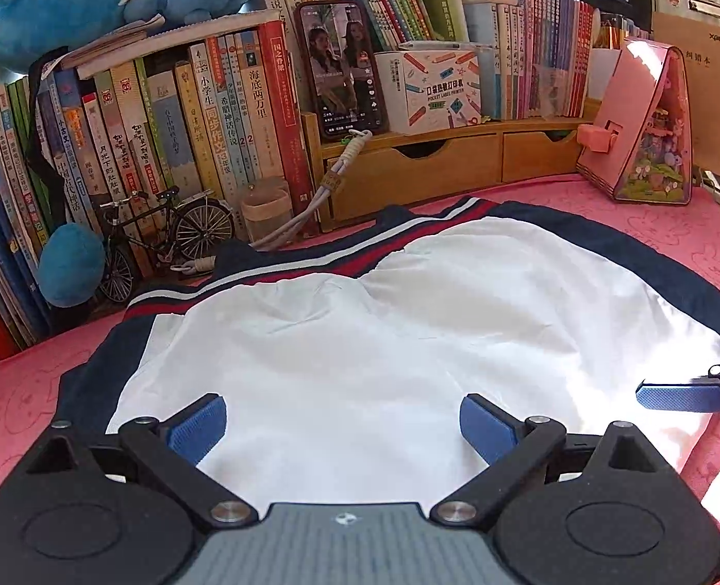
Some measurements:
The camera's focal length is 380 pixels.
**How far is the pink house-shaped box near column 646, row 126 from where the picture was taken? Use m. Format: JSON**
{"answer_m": 0.371}

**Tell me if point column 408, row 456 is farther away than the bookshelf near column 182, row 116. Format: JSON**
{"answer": false}

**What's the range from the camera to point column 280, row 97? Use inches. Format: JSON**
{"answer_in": 12.7}

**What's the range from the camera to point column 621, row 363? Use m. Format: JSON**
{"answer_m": 0.183}

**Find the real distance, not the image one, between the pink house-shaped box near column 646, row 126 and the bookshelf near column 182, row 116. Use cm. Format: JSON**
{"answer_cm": 56.7}

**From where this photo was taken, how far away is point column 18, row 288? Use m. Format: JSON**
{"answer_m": 0.266}

